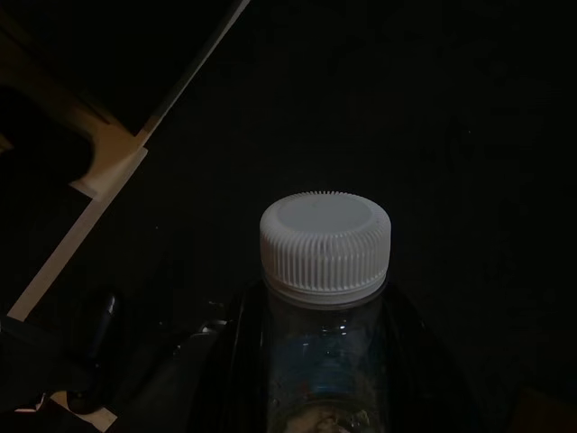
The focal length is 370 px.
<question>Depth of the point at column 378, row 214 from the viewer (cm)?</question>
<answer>7</answer>
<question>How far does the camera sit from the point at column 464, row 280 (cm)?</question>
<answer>53</answer>
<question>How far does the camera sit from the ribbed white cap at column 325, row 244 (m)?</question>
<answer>0.07</answer>
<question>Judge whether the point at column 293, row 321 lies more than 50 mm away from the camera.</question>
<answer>yes</answer>
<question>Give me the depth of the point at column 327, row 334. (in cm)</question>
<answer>7</answer>
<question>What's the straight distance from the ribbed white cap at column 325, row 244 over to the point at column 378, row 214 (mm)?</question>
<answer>15</answer>
